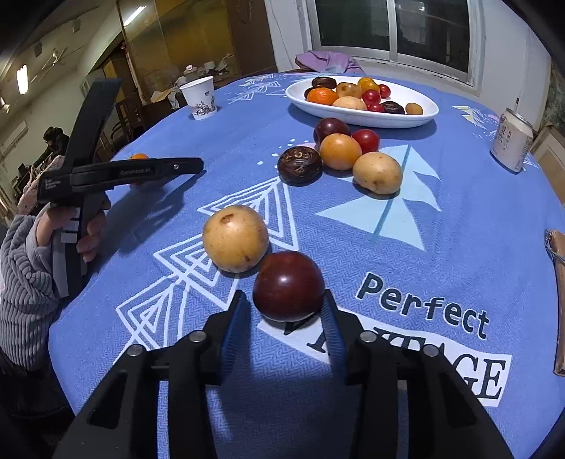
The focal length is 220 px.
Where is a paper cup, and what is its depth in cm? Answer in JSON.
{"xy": [198, 91], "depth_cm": 32.8}
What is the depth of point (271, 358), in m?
0.108
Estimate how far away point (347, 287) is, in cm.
13.0
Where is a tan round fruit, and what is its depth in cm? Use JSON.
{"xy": [234, 234], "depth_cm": 12.6}
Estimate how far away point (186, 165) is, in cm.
20.1
